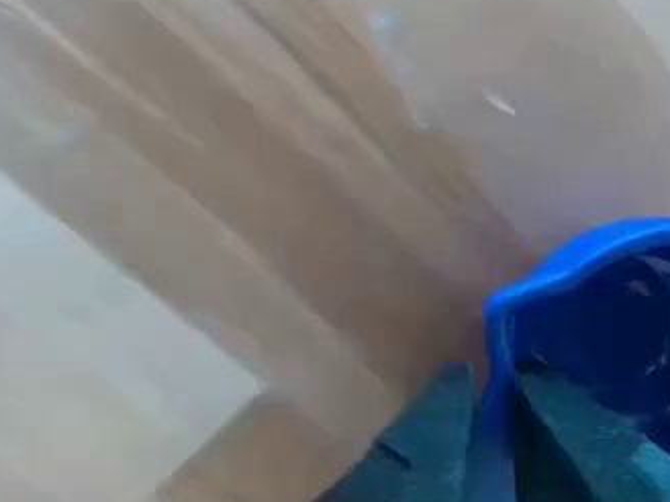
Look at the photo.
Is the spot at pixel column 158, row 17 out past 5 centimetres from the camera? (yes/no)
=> Yes
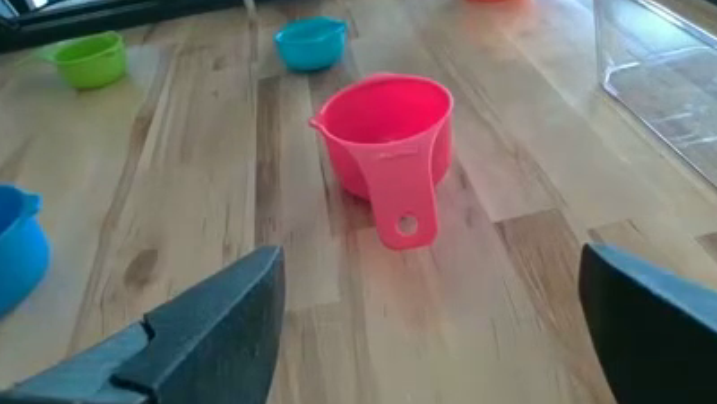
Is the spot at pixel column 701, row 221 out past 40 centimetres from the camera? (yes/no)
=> No
